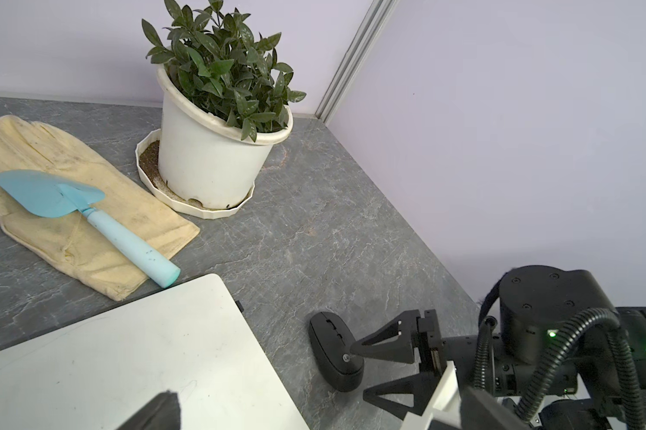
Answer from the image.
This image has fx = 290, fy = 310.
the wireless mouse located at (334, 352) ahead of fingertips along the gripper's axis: 20 centimeters
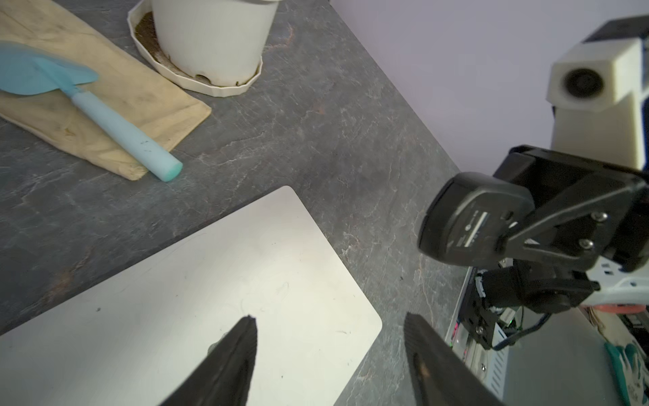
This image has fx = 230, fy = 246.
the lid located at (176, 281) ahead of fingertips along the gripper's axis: 9 centimeters
